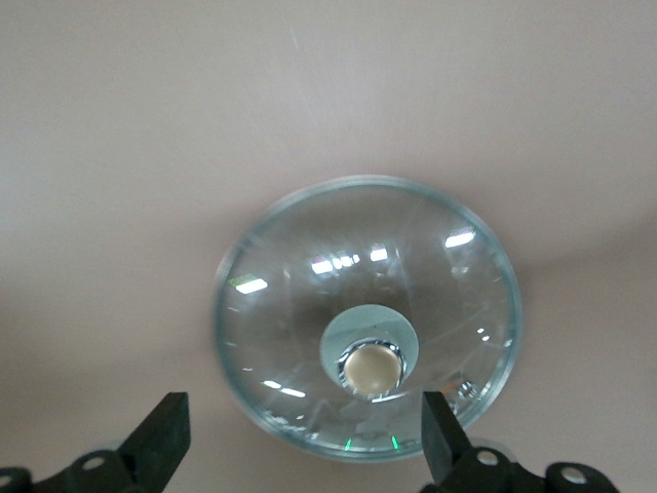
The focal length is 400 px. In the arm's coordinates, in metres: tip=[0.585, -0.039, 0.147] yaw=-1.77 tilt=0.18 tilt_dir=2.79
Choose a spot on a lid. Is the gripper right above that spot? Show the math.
Lid: at (308, 308)
Where the gripper would land: (323, 281)
Gap right in the image ~ -0.012 m
Gap up in the image ~ -0.023 m
Image right, in the arm's axes = (cos(yaw), sin(yaw)) = (cos(-1.77), sin(-1.77)) = (-0.198, -0.980)
Image up, in the arm's axes = (-sin(yaw), cos(yaw)) = (0.980, -0.198)
Move = gap right * image right + gap up * image up = -0.012 * (-0.198, -0.980) + (-0.023) * (0.980, -0.198) = (-0.020, 0.016) m
Target = tip + move = (0.585, -0.039) + (-0.020, 0.016) = (0.565, -0.023) m
Distance to move = sqrt((-0.020)**2 + 0.016**2) = 0.026 m
Lined up (within 0.02 m)? 0.026 >= 0.02, so no
